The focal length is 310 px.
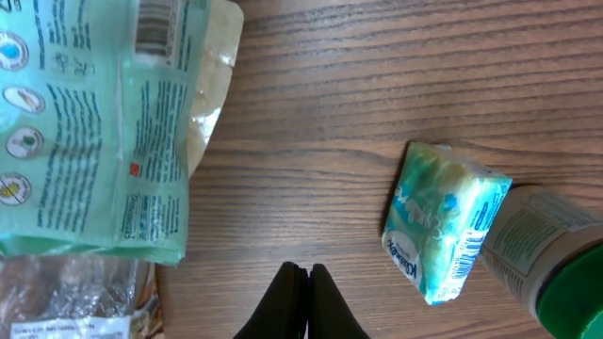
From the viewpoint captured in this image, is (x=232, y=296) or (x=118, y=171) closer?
(x=118, y=171)

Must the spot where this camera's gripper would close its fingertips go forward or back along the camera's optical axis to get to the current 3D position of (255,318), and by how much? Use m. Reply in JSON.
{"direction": "back", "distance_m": 0.034}

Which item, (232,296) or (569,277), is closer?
(569,277)

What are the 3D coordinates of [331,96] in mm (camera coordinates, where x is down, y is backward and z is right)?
(-39, -163, 15)

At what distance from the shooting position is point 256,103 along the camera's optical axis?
16.0cm

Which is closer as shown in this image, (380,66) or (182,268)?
(380,66)

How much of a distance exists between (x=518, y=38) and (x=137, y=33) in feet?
0.61

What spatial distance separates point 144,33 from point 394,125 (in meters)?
0.13

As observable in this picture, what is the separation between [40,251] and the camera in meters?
0.13

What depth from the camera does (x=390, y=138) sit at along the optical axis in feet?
0.58

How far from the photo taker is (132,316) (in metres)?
0.17

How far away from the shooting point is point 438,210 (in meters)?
0.15

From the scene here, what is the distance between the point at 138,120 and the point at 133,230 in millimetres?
48

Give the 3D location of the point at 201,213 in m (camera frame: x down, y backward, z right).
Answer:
(0.026, -0.182, -0.060)

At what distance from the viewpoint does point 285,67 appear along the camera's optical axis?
15.4 cm

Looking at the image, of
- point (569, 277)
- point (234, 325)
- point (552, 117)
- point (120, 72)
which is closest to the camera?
point (120, 72)

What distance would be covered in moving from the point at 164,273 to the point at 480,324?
0.26 metres

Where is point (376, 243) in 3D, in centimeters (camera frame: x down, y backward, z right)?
(5.0, -20.9, 5.0)

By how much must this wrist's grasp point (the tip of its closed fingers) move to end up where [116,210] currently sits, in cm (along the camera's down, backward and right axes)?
(-1.6, -3.5, -7.9)

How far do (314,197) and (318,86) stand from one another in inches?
2.61

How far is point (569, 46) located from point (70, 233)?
26.6cm

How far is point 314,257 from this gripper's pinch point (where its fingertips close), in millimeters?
115

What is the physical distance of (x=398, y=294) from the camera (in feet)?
0.76

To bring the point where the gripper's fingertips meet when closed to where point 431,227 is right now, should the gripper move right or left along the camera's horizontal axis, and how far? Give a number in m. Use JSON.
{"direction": "right", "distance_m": 0.067}

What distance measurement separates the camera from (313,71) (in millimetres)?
157

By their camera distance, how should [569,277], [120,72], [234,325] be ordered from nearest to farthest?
[120,72]
[569,277]
[234,325]

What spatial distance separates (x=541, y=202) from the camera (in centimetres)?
18.1
